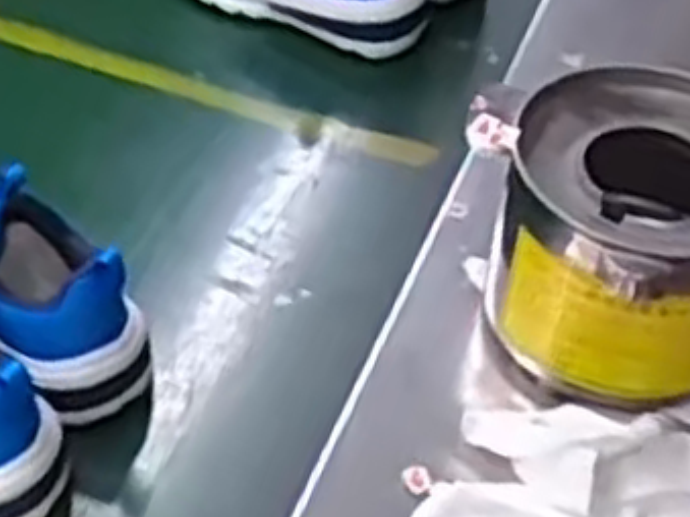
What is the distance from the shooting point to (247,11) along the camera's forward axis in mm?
933

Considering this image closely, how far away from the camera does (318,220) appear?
81.5 cm

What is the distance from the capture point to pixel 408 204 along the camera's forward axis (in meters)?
0.819

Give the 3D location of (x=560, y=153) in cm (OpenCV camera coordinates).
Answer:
(10.4, -5.1, 68.3)

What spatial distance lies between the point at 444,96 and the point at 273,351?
26.3cm

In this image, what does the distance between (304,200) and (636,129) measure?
0.707 feet

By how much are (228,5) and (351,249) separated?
23.0cm

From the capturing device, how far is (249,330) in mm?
759

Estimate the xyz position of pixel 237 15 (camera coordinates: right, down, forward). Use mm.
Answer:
(-73, -163, 937)

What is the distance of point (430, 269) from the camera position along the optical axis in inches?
29.67

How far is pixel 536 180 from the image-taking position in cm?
65.4

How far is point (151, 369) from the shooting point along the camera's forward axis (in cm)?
74.3

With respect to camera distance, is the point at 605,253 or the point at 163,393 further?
the point at 163,393

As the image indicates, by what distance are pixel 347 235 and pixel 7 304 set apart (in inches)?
8.51

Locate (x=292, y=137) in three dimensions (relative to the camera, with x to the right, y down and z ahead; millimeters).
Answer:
(-34, -78, 895)

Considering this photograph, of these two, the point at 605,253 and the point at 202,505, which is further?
the point at 202,505

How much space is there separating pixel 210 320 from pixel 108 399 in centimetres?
8.8

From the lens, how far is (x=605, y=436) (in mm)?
649

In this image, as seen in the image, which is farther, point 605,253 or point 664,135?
point 664,135

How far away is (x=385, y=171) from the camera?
0.843 meters

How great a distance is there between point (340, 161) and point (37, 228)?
22.3cm
